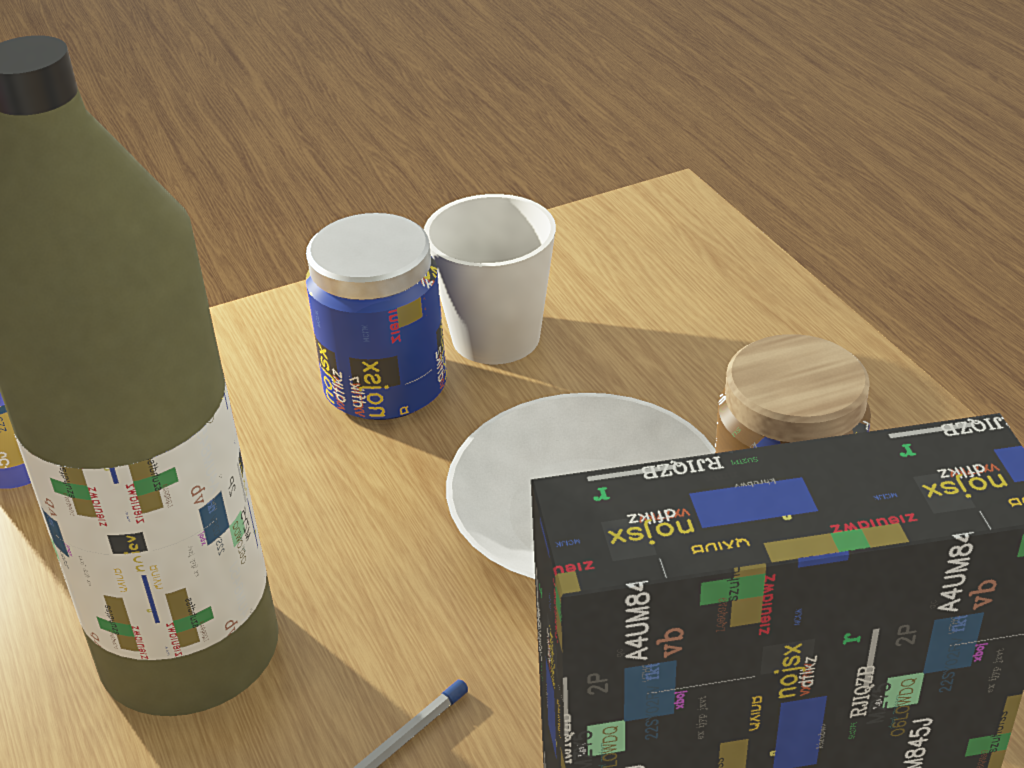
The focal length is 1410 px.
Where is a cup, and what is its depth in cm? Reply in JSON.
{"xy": [493, 293], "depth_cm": 80.8}
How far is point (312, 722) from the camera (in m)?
0.649
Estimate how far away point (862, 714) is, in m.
0.490
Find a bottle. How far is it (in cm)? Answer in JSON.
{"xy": [123, 402], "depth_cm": 54.1}
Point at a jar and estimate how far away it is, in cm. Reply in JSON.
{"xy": [376, 315], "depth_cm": 76.1}
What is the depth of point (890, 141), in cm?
269.4
